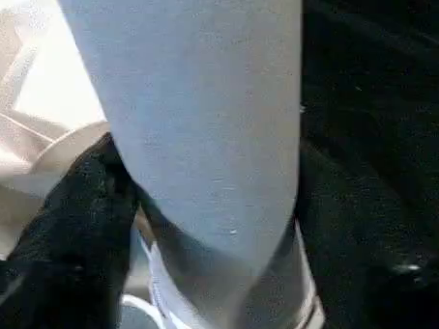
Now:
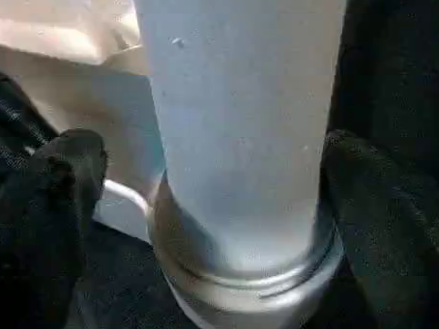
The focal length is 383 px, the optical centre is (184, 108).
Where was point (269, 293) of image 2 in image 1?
out of view
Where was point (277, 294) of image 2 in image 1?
out of view
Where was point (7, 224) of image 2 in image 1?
on the gripper
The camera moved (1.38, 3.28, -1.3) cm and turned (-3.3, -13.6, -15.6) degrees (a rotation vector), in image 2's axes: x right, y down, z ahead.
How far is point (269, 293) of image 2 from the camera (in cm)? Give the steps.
Same point in image 1: out of view, so can't triangulate
Depth: about 8.2 cm
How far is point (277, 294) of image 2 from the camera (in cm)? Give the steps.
Same point in image 1: out of view, so can't triangulate
Depth: about 8.2 cm
